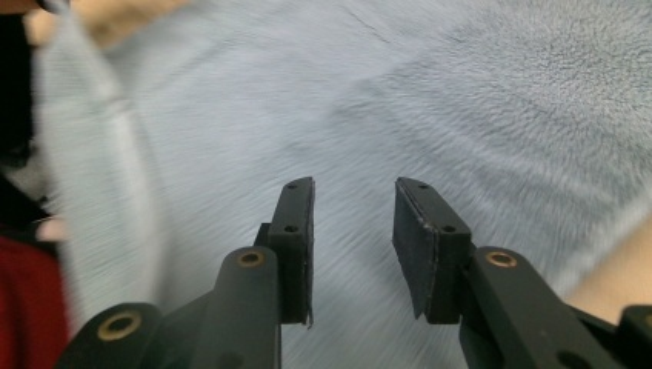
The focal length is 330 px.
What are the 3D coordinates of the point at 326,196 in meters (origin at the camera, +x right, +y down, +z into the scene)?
(0.001, 0.005, 0.161)

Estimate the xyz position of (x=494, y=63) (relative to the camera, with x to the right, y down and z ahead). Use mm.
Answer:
(93, -67, 182)

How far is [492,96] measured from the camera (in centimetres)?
16.8

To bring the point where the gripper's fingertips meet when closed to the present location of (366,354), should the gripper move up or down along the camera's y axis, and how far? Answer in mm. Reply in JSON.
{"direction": "down", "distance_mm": 53}

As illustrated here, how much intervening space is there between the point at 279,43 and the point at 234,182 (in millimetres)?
115

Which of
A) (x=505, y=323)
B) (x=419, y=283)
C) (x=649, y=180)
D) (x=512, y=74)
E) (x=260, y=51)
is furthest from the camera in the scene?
(x=260, y=51)

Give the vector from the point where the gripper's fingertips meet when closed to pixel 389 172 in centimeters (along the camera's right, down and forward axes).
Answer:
(2.2, -1.4, 4.6)

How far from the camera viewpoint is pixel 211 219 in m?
0.171

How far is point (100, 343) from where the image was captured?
2.03 inches

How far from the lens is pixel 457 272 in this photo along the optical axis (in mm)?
75

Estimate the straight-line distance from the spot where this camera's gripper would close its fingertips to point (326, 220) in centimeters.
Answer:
4.3

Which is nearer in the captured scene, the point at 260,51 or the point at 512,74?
the point at 512,74

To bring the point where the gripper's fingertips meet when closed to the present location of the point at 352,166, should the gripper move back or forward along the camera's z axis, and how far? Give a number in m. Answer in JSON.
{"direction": "forward", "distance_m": 0.053}

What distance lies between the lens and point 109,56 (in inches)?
11.39

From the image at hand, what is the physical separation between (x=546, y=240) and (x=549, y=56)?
0.111 meters

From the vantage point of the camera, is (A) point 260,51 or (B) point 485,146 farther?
(A) point 260,51

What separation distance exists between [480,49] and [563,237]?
0.117 m

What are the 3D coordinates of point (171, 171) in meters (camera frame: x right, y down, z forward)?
(-0.091, -0.008, 0.197)

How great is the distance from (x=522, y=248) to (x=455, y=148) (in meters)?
0.053

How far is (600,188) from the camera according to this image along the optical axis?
0.130 m

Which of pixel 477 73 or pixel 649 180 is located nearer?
pixel 649 180

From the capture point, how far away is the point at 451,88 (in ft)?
0.580

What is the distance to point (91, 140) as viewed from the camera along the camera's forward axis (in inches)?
8.86

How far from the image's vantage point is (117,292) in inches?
6.34

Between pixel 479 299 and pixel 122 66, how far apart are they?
31.2 centimetres

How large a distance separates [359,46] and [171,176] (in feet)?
0.460

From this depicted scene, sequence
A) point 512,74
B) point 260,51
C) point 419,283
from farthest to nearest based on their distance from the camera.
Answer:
point 260,51 > point 512,74 > point 419,283
